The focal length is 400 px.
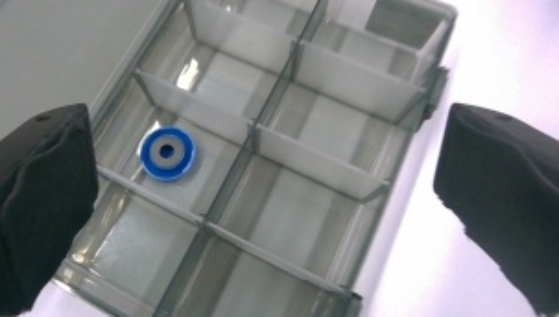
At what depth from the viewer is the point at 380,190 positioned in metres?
0.183

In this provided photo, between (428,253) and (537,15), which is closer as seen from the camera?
(428,253)

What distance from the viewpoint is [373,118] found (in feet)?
0.755

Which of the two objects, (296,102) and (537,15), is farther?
(537,15)

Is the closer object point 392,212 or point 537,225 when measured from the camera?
point 537,225

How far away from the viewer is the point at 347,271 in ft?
0.675

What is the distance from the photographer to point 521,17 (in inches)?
10.02

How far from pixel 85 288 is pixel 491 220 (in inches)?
7.31

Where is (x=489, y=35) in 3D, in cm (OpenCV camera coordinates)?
(12.6, -7.4, 25.0)

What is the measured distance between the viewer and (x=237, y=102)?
22.9 centimetres

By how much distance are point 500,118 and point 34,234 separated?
9.4cm

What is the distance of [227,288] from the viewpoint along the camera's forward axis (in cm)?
20.0

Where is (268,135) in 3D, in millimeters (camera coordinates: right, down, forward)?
(-5, -11, 186)

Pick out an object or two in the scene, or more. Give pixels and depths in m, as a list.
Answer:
- organizer box (237, 168): 0.187 m

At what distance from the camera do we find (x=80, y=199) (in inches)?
3.24

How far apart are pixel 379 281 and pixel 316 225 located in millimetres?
40

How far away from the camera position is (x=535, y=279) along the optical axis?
74mm

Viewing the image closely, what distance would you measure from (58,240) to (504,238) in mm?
86
